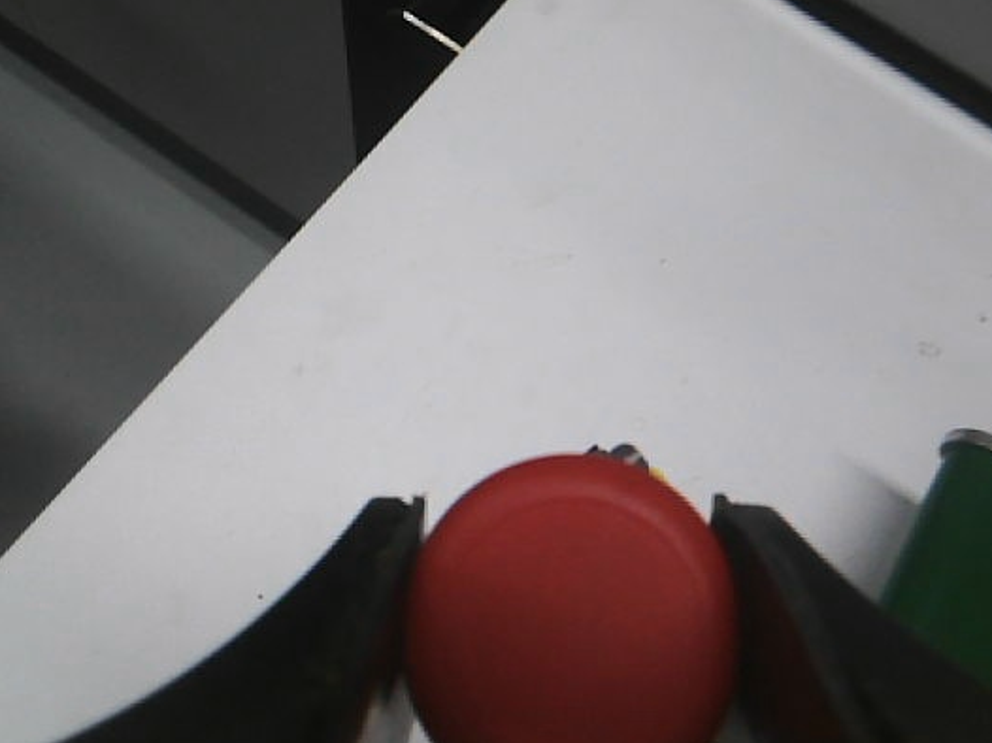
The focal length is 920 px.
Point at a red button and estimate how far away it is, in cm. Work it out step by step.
Location: (570, 632)
Opposite edges: (406, 635), (734, 635)
Span in the image = 734 - 406 = 328 px
Real span ~ 3.7 cm
Distance from the camera = focal length * real span / span in the image = 920 * 3.7 / 328 = 10.4 cm
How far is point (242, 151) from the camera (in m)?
1.014
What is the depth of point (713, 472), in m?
0.344
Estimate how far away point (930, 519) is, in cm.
28.3
